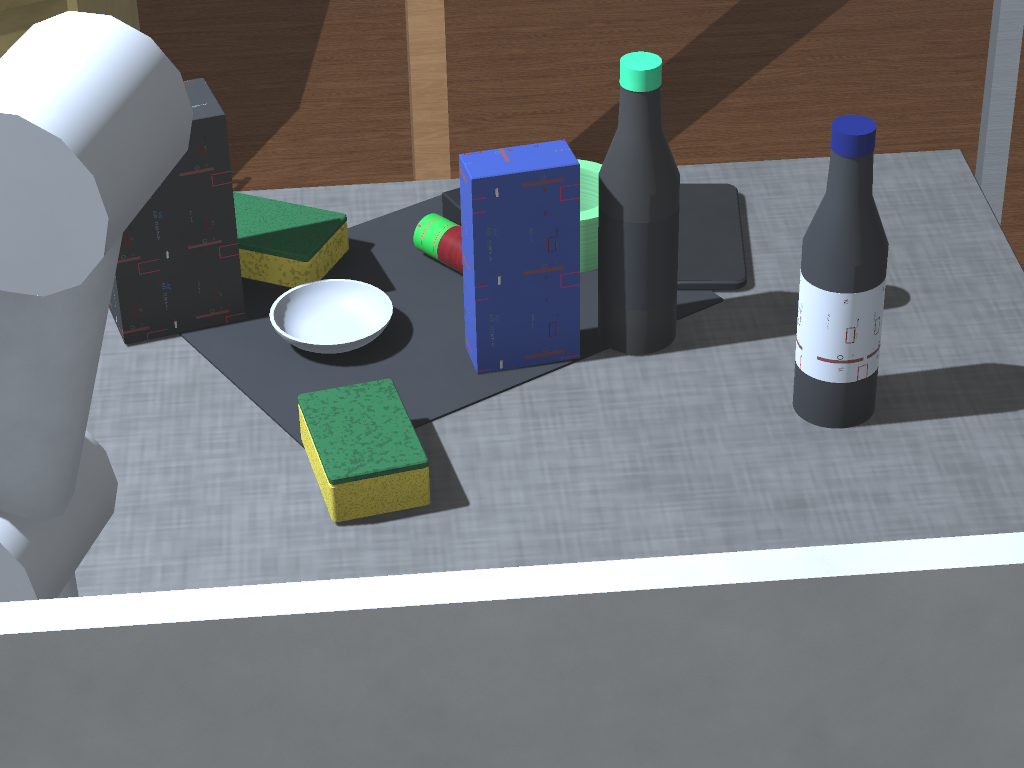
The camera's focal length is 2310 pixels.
**Estimate, in the real 3D scene, the distance from the sponge located at [364, 450] to the bottle located at [842, 288]. A rough figure will do.**
About 1 foot

**Report the point-to-point distance between the spot at [111, 522] and the bowl located at [331, 315]. A rough figure will do.**
About 1 foot

**Is the sponge located at [364, 450] nearer the camera than the spot at [13, 86], or is it the reverse?**
The spot at [13, 86]

